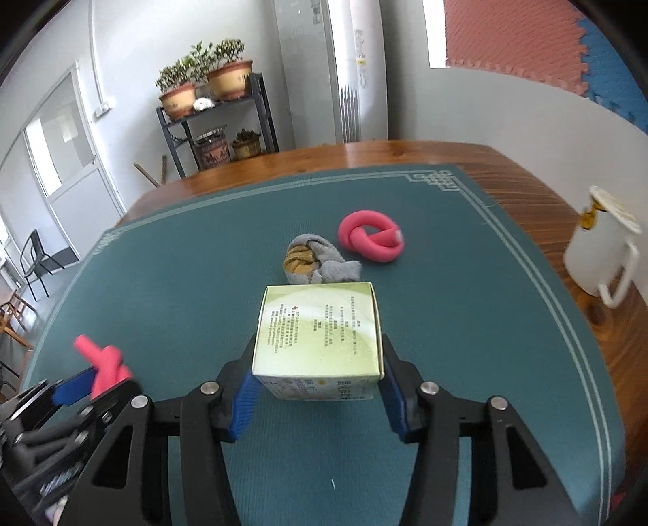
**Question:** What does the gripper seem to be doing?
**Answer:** Gripping or moving a small box

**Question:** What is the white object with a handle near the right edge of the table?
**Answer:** It is a white mug or pitcher.

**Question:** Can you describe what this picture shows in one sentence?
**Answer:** A black gripper is at a wooden table covered by a green mat, with a small printed box, a rolled grey cloth item, pink twisted objects and a white mug on it, and potted plants on a shelf behind.

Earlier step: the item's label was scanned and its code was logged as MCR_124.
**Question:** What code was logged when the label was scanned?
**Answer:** MCR_124

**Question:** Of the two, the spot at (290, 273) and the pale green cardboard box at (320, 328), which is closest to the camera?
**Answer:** The pale green cardboard box at (320, 328), by the look of it.

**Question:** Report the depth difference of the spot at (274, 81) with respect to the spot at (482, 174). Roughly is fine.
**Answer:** By about 78 centimetres.

